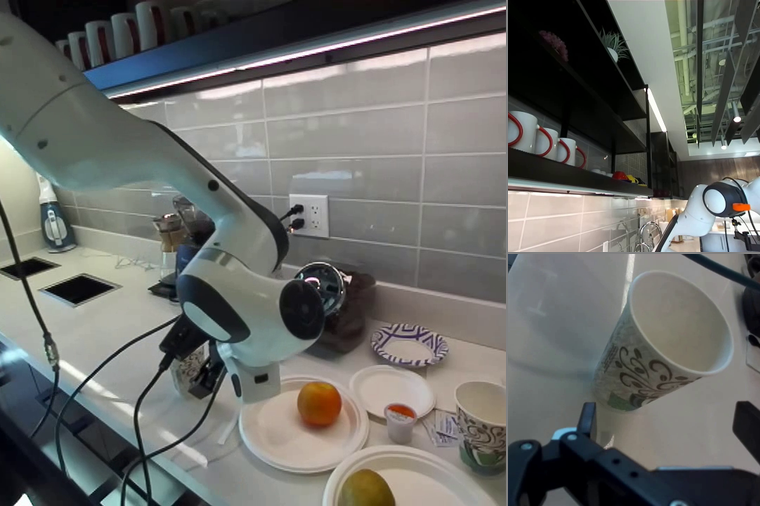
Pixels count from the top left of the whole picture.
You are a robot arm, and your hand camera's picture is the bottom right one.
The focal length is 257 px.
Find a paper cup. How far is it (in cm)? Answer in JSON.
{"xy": [634, 376], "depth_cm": 18.7}
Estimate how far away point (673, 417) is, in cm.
28.4
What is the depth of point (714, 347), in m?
0.20
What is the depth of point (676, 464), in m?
0.26
